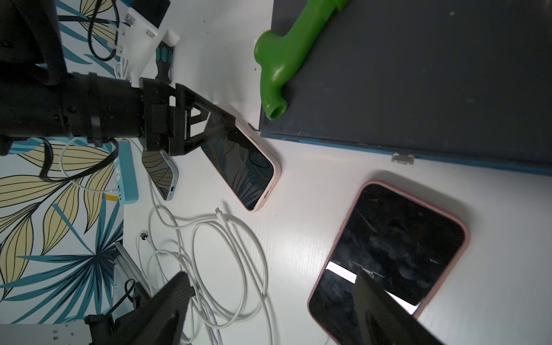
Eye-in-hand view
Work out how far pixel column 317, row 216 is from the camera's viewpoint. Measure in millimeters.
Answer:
Approximately 210 mm.
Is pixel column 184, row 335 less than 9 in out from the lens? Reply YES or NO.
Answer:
NO
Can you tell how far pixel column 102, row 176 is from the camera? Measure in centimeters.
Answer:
Roughly 58.9 cm.
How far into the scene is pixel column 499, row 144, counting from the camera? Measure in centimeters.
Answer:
Around 10.2 cm.
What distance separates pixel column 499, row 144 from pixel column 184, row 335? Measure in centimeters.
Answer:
Around 51.6 cm.
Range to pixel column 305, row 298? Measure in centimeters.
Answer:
It's 22.2 cm away.
